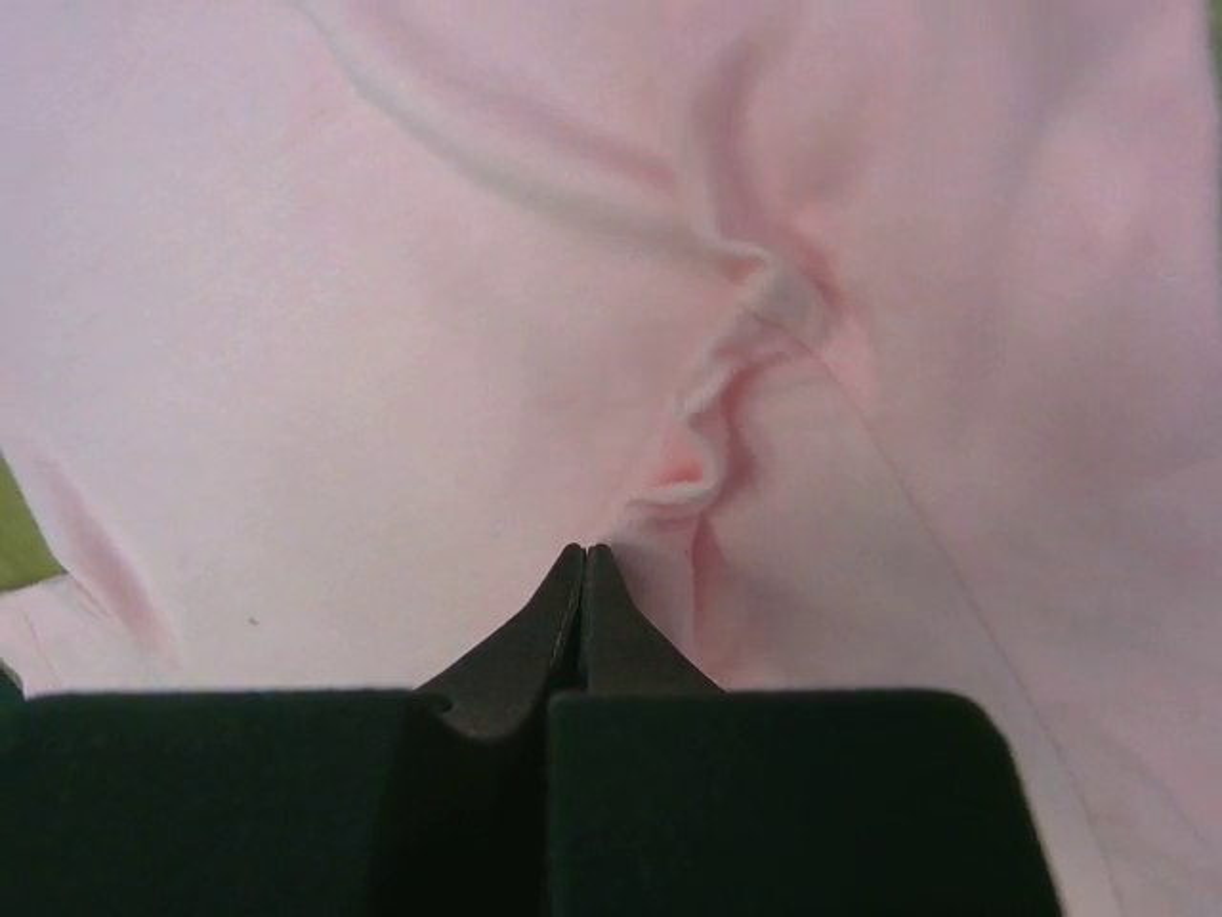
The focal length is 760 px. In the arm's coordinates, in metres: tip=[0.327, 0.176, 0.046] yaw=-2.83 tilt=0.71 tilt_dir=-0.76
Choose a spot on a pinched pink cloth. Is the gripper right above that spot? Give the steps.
Pinched pink cloth: at (812, 304)
Spot straight below the gripper: (616, 537)
Error right in the picture ≈ 0.039 m
Error up in the picture ≈ 0.049 m
Picture right, in the arm's axes = (cos(yaw), sin(yaw)) = (cos(-2.83), sin(-2.83)) = (-0.952, -0.307)
Picture up, in the arm's axes = (-sin(yaw), cos(yaw)) = (0.307, -0.952)
Move = error right * picture right + error up * picture up = 0.039 * (-0.952, -0.307) + 0.049 * (0.307, -0.952) = (-0.022, -0.059) m
New position = tip + move = (0.327, 0.176) + (-0.022, -0.059) = (0.305, 0.117) m
Distance to move = sqrt((-0.022)^2 + (-0.059)^2) = 0.063 m
Lined up (within 0.02 m)? 0.063 >= 0.02, so no
